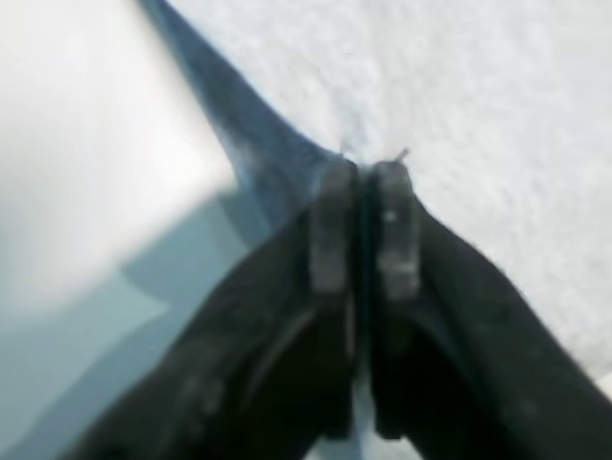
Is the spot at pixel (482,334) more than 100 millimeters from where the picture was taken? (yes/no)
No.
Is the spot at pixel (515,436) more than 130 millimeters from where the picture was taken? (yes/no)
No.
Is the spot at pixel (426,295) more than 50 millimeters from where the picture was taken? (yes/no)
Yes.
